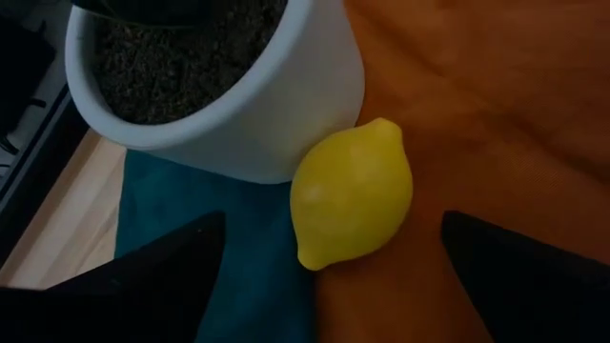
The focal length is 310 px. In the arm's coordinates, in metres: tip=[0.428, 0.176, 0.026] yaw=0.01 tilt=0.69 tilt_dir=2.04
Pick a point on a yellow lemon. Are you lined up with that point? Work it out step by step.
Yellow lemon: pixel (352, 193)
Spot straight below the gripper: (335, 228)
Error right in the image ≈ 0.007 m
Error up in the image ≈ 0.010 m
Image right, in the arm's axes = (cos(yaw), sin(yaw)) = (cos(0.01), sin(0.01)) = (1.000, 0.010)
Image up, in the arm's axes = (-sin(yaw), cos(yaw)) = (-0.010, 1.000)
Move = error right * image right + error up * image up = 0.007 * (1.000, 0.010) + 0.010 * (-0.010, 1.000) = (0.007, 0.010) m
Target = tip + move = (0.428, 0.176) + (0.007, 0.010) = (0.435, 0.186) m
Distance to move = sqrt(0.007^2 + 0.010^2) = 0.012 m
Lined up (within 0.02 m)? 0.012 < 0.02, so yes
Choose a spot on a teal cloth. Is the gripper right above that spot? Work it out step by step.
Teal cloth: pixel (257, 249)
Spot straight below the gripper: (335, 228)
Error right in the image ≈ -0.044 m
Error up in the image ≈ -0.007 m
Image right, in the arm's axes = (cos(yaw), sin(yaw)) = (cos(0.01), sin(0.01)) = (1.000, 0.010)
Image up, in the arm's axes = (-sin(yaw), cos(yaw)) = (-0.010, 1.000)
Move = error right * image right + error up * image up = -0.044 * (1.000, 0.010) + (-0.007) * (-0.010, 1.000) = (-0.044, -0.007) m
Target = tip + move = (0.428, 0.176) + (-0.044, -0.007) = (0.384, 0.169) m
Distance to move = sqrt((-0.044)^2 + (-0.007)^2) = 0.045 m
Lined up (within 0.02 m)? 0.045 >= 0.02, so no
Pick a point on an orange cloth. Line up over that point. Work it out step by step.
Orange cloth: pixel (477, 113)
Spot straight below the gripper: (335, 228)
Error right in the image ≈ 0.052 m
Error up in the image ≈ 0.041 m
Image right, in the arm's axes = (cos(yaw), sin(yaw)) = (cos(0.01), sin(0.01)) = (1.000, 0.010)
Image up, in the arm's axes = (-sin(yaw), cos(yaw)) = (-0.010, 1.000)
Move = error right * image right + error up * image up = 0.052 * (1.000, 0.010) + 0.041 * (-0.010, 1.000) = (0.052, 0.042) m
Target = tip + move = (0.428, 0.176) + (0.052, 0.042) = (0.480, 0.218) m
Distance to move = sqrt(0.052^2 + 0.042^2) = 0.067 m
Lined up to begin with (within 0.02 m)? 0.067 >= 0.02, so no
